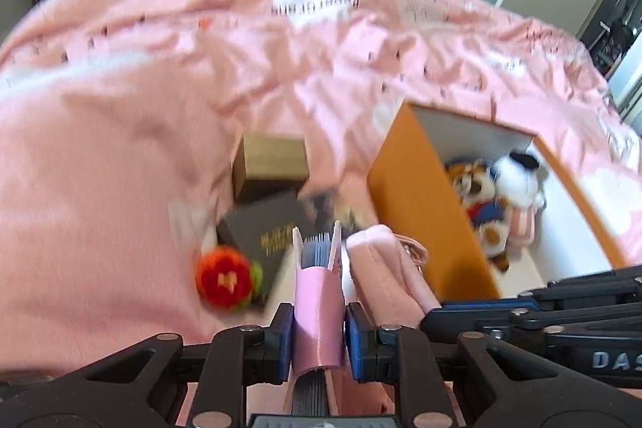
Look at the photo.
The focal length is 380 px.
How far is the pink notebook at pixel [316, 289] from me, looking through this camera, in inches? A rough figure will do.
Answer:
It's roughly 5 inches from the lens.
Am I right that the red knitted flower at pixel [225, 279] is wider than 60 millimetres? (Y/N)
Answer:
N
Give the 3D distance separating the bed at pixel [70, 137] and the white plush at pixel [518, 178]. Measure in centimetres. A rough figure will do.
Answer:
Straight line: 44 centimetres.
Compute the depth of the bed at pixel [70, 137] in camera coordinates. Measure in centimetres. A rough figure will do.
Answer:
Somewhere near 19 centimetres.
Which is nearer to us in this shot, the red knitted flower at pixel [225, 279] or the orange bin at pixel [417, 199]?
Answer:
The red knitted flower is closer.
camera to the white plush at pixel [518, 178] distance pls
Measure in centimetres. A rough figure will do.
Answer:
Estimated at 41 centimetres.
